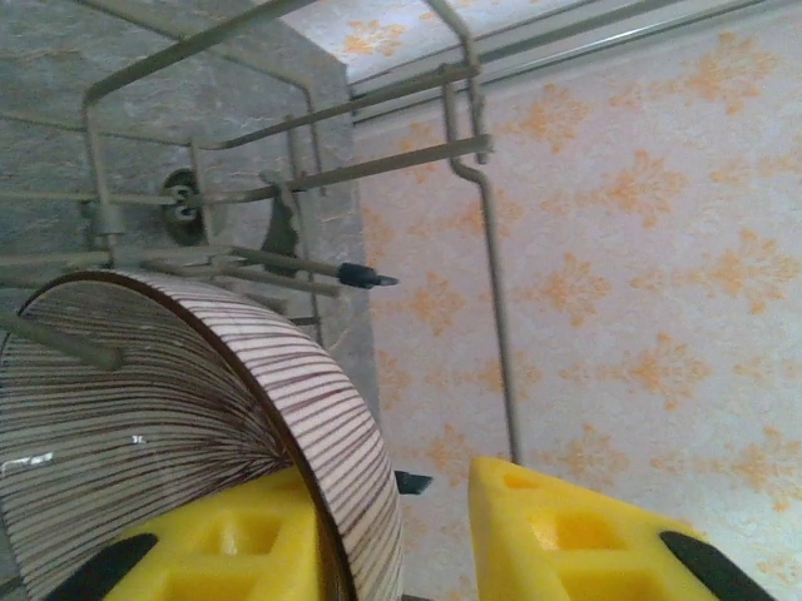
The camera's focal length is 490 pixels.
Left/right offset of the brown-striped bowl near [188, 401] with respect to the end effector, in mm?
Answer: It's 62 mm to the left.
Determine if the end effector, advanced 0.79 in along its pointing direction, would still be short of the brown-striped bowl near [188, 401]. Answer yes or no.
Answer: yes
